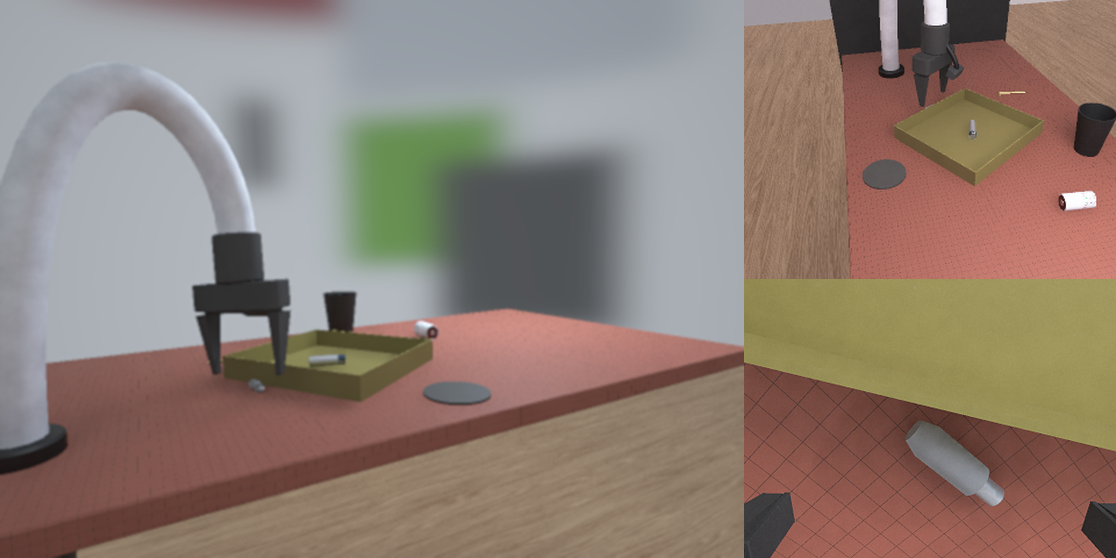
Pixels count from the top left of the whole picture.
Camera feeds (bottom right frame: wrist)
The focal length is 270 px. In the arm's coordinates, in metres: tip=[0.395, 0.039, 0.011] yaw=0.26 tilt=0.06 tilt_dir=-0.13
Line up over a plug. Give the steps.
Plug: at (953, 462)
Going straight down, the gripper lands at: (930, 474)
Error right in the picture ≈ 0.006 m
Error up in the picture ≈ 0.013 m
Picture right, in the arm's axes = (cos(yaw), sin(yaw)) = (cos(0.26), sin(0.26)) = (0.966, 0.257)
Picture up, in the arm's axes = (-sin(yaw), cos(yaw)) = (-0.257, 0.966)
Move = error right · picture right + error up · picture up = 0.006 · (0.966, 0.257) + 0.013 · (-0.257, 0.966) = (0.002, 0.014) m
Target = tip + move = (0.395, 0.039) + (0.002, 0.014) = (0.397, 0.053) m
Distance to move = √(0.002² + 0.014²) = 0.014 m
Lined up to begin with (within 0.02 m)? 0.014 < 0.02, so yes
